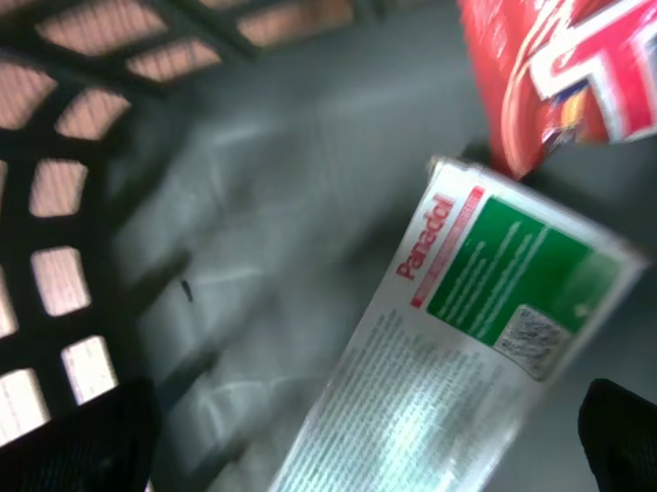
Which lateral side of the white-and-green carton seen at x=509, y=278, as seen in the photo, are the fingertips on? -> left
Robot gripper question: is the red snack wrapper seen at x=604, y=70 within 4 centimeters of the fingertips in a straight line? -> no
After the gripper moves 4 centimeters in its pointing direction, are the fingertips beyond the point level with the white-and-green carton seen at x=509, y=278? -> yes
